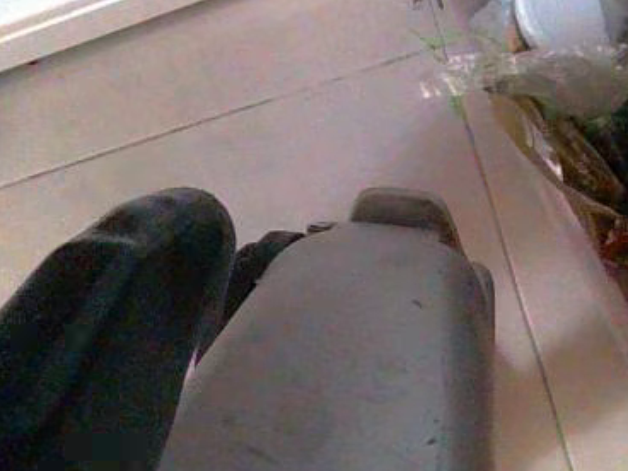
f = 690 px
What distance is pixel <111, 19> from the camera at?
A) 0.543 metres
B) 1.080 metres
A)
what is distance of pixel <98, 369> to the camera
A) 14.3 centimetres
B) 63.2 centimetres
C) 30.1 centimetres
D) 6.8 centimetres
D)
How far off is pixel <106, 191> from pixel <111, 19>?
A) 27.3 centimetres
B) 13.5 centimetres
B)
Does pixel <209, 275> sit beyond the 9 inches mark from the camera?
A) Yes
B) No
B)
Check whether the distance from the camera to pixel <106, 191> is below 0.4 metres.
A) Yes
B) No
B)
